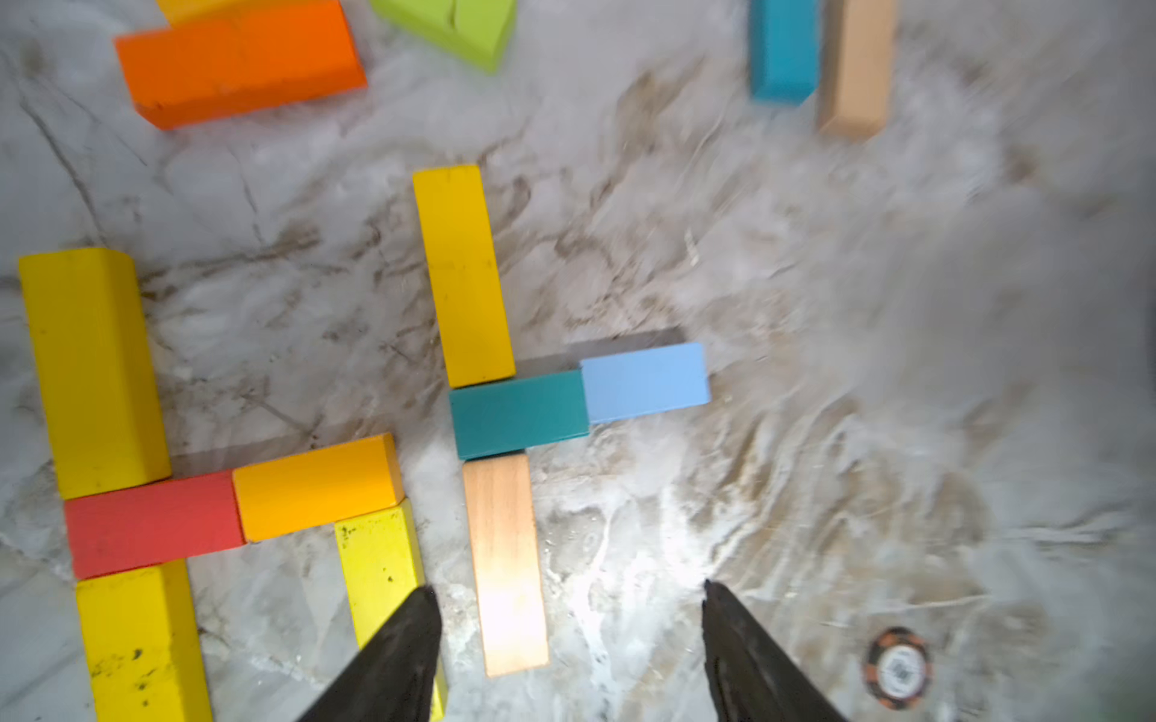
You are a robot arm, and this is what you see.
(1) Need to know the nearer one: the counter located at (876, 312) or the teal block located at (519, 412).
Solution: the teal block
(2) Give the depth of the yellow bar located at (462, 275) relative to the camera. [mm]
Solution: ~179mm
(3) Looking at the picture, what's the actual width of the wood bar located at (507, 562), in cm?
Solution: ~2.9cm
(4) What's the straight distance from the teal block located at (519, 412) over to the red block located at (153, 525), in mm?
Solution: ~149mm
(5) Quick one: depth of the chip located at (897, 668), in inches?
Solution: ~8.7in
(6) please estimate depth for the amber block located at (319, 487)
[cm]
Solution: ~16.9cm
